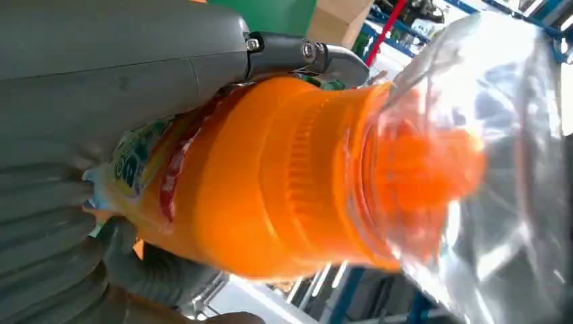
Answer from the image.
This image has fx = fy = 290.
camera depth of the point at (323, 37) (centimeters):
81.1
